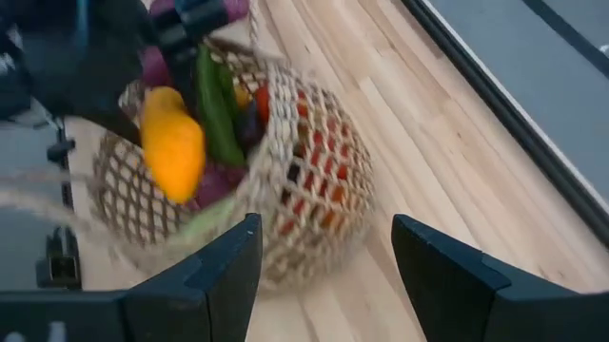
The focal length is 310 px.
fingertips to the squash near (173, 142), forward component along the tool axis only in m? Leave out the unit. -> 0.171
Looking at the gripper, is the squash near (173, 142) off to its left or its right? -> left
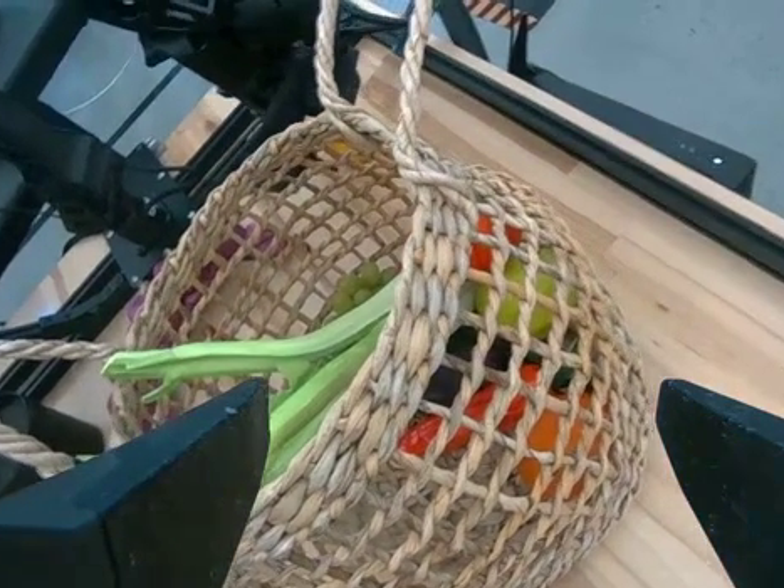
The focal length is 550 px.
fingertips to the basket near (442, 363), forward component along the tool axis only in m? Leave out the unit. -> 0.126
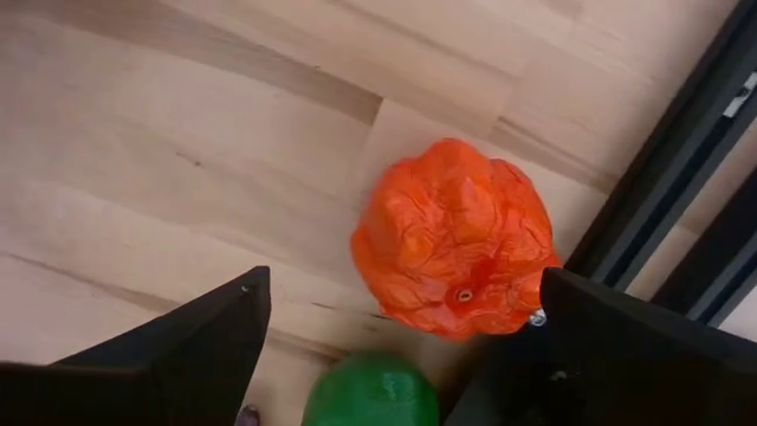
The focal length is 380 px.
fingertips to the orange fruit, forward component along the tool axis only in m? Leave out the unit. -> 0.034
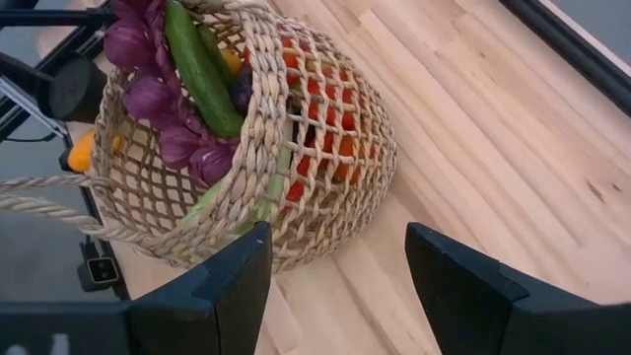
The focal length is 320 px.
fingertips to the cucumber, forward component along the tool axis only in m? Leave out the unit. -> 0.267
